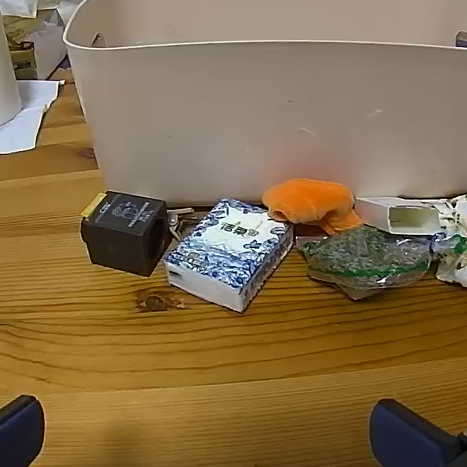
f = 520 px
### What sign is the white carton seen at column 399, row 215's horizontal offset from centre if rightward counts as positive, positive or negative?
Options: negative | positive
positive

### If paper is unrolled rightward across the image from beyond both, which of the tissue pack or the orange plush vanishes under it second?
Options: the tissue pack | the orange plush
the orange plush

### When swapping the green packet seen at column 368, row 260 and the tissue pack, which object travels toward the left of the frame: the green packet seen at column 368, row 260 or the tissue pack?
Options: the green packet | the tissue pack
the green packet

